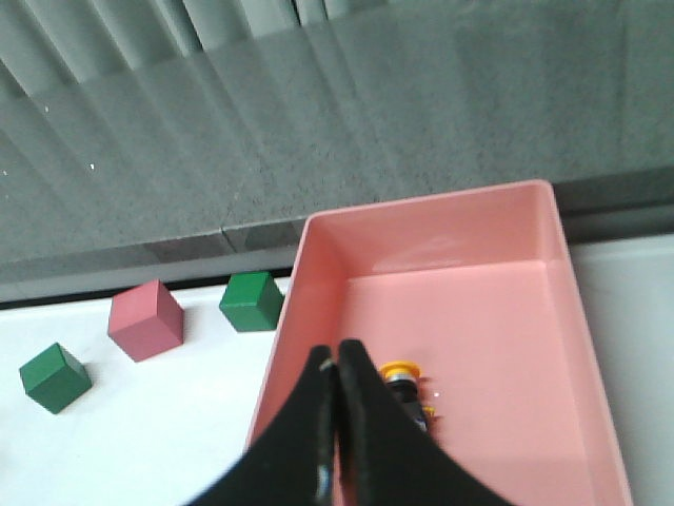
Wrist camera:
Q: Is point (655, 125) out past 20 centimeters from the camera?
A: Yes
Q: Is point (176, 430) out past 70 centimeters from the camera?
A: No
Q: Is point (162, 410) out past 33 centimeters from the camera?
A: Yes
Q: Is point (84, 142) out past 38 centimeters from the camera?
A: Yes
Q: Is point (594, 305) out past 60 centimeters from the camera?
A: No
Q: Is point (143, 49) out past 200 centimeters from the camera?
A: No
Q: What distance is there between point (143, 49) and point (176, 430) (centimeters)?
A: 89.7 centimeters
Q: At what distance from the camera does point (266, 33) appear (centimeters)?
A: 107.0 centimeters
